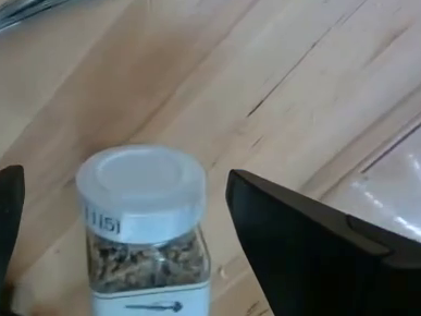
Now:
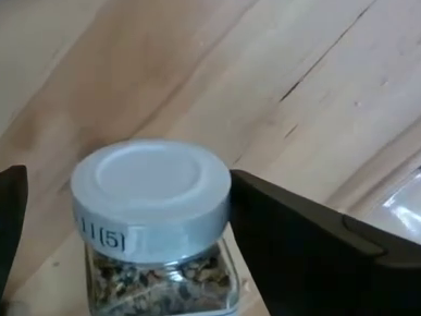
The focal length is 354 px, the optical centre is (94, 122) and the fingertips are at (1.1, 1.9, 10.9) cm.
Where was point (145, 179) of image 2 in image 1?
[135, 179]
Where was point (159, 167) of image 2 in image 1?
[147, 168]
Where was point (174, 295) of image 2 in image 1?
[158, 272]
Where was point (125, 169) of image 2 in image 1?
[120, 170]
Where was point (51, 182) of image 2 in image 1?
[57, 179]
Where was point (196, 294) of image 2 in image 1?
[175, 272]
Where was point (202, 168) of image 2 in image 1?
[184, 169]
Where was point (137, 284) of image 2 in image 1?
[128, 263]
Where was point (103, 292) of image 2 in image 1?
[101, 269]
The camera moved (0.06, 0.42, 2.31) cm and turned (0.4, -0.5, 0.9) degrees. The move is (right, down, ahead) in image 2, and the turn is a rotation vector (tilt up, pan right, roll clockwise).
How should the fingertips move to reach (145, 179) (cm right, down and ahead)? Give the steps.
Match in image 1: (135, 179)
Lens distortion: small
Without the rotation = (135, 179) rotated by (-0.4, 0.5, -0.9) degrees = (139, 181)
Shift in x = 139 - 145 = -6 px, too small to triangulate
Estimated depth: about 9.7 cm
Right of the camera = (x - centre x) * depth / focal length = (145 - 94) * 9.7 / 354 = 1.4 cm
Down from the camera = (y - centre y) * depth / focal length = (179 - 122) * 9.7 / 354 = 1.6 cm
From the fingertips = (right, down, depth) - fingertips = (1.4, 1.6, 9.7) - (1.1, 1.9, 10.9) = (0.3, -0.3, -1.2) cm
Is that point where the fingertips would close? yes
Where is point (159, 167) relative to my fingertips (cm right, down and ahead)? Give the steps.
Match in image 1: (147, 168)
Lens distortion: small
Without the rotation = (147, 168) rotated by (-0.4, 0.5, -0.9) degrees = (151, 170)
Shift in x = 151 - 159 = -8 px, too small to triangulate
Estimated depth: about 10.1 cm
Right of the camera = (x - centre x) * depth / focal length = (159 - 94) * 10.1 / 354 = 1.9 cm
Down from the camera = (y - centre y) * depth / focal length = (167 - 122) * 10.1 / 354 = 1.3 cm
From the fingertips = (right, down, depth) - fingertips = (1.9, 1.3, 10.1) - (1.1, 1.9, 10.9) = (0.8, -0.6, -0.8) cm
Is that point where the fingertips would close? yes
